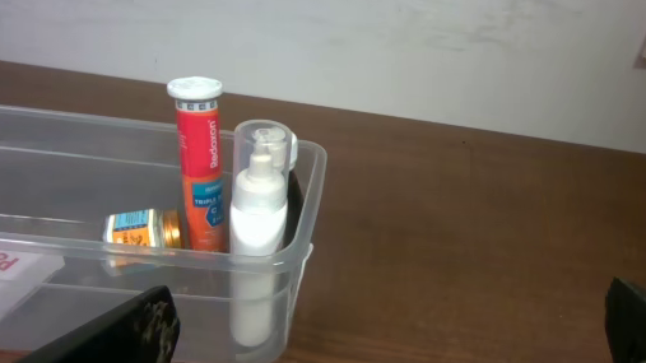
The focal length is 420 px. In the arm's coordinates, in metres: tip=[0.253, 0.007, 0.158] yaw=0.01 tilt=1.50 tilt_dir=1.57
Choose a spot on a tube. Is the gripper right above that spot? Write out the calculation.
Tube: at (199, 162)
Where the gripper would land: below the image
Gap right in the image ≈ -0.114 m
Gap up in the image ≈ 0.181 m
Image right, in the arm's axes = (cos(yaw), sin(yaw)) = (cos(0.01), sin(0.01)) = (1.000, 0.010)
Image up, in the arm's axes = (-sin(yaw), cos(yaw)) = (-0.010, 1.000)
Move = gap right × image right + gap up × image up = -0.114 × (1.000, 0.010) + 0.181 × (-0.010, 1.000) = (-0.116, 0.180) m
Goal = tip + move = (0.253, 0.007) + (-0.116, 0.180) = (0.137, 0.187) m
Distance to move = √((-0.116)² + 0.180²) = 0.214 m
Lined up (within 0.02 m)? 0.214 ≥ 0.02, so no
